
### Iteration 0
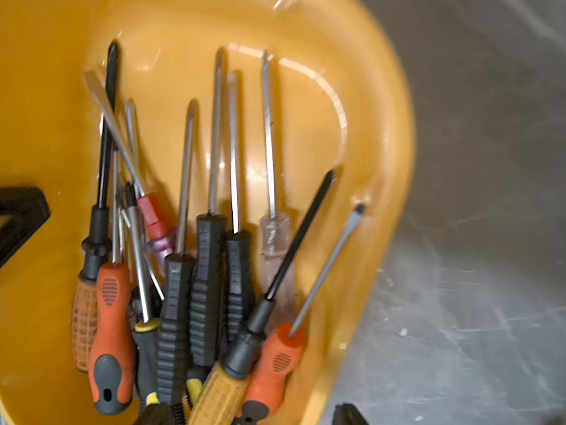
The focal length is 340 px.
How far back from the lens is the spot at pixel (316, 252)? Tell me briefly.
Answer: Around 166 mm.
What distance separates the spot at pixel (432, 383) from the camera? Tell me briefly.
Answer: Its depth is about 197 mm.
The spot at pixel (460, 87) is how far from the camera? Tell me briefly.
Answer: Roughly 214 mm.

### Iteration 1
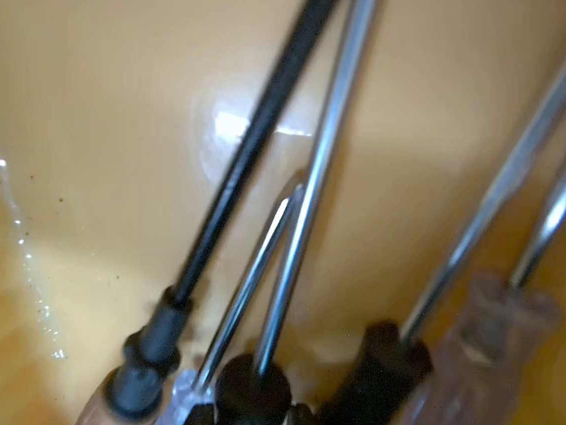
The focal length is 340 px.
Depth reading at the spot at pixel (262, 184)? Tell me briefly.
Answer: 88 mm from the camera.
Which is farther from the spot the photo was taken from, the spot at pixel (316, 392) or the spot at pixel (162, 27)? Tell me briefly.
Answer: The spot at pixel (316, 392) is more distant.
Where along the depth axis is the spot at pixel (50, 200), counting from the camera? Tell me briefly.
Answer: Somewhere near 94 mm.

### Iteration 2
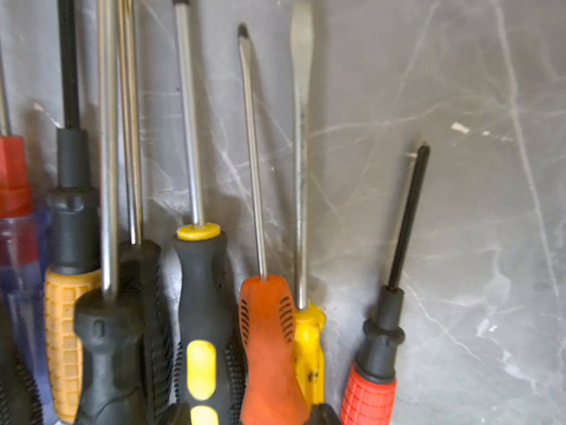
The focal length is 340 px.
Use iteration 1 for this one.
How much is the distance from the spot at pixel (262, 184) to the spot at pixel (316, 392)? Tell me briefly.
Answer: About 70 mm.
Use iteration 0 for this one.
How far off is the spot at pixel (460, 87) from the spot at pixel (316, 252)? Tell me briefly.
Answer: About 130 mm.

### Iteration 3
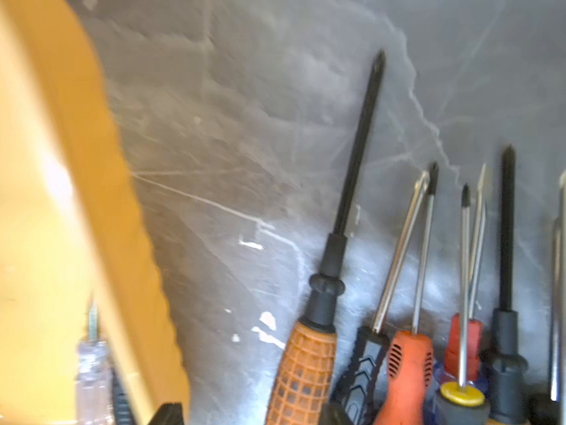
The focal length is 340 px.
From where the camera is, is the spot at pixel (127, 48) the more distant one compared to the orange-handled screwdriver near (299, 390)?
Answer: yes

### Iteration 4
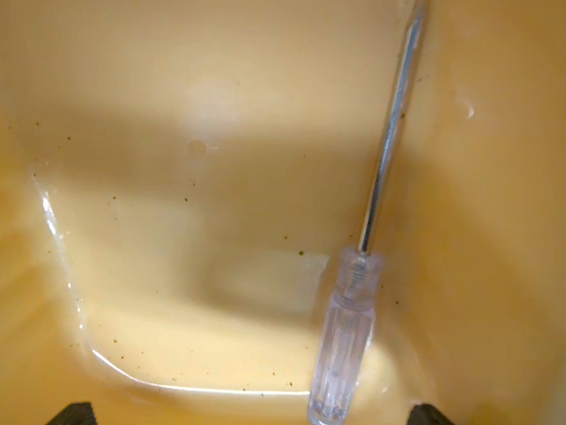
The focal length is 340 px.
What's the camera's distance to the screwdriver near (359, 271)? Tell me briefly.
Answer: Looks like 131 mm.
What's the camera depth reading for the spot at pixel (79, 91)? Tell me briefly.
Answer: 109 mm from the camera.
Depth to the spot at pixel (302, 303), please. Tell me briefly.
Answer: I'd estimate 136 mm.
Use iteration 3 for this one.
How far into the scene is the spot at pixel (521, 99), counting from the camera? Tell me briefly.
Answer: I'd say 159 mm.
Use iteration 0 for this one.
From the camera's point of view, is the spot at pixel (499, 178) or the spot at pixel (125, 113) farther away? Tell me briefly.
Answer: The spot at pixel (499, 178) is farther.
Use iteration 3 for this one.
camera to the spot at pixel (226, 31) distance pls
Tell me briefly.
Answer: Its depth is about 178 mm.
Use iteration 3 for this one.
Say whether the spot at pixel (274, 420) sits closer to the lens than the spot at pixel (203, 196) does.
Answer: yes
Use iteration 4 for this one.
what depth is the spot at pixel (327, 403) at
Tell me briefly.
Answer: About 140 mm.
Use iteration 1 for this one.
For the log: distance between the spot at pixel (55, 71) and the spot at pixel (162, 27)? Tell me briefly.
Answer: Straight line: 30 mm.
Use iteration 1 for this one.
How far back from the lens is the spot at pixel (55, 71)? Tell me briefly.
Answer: Maybe 79 mm.
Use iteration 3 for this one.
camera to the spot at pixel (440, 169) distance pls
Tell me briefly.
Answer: Roughly 165 mm.
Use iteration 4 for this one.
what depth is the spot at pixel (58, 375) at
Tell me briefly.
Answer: About 126 mm from the camera.
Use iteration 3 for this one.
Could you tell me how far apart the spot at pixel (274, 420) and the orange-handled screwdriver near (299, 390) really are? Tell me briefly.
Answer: It comes to 19 mm.
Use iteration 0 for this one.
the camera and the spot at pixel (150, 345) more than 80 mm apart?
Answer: yes
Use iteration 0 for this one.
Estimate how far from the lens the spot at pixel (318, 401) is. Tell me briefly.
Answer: Approximately 123 mm.
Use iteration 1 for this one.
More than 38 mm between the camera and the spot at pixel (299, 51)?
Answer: yes
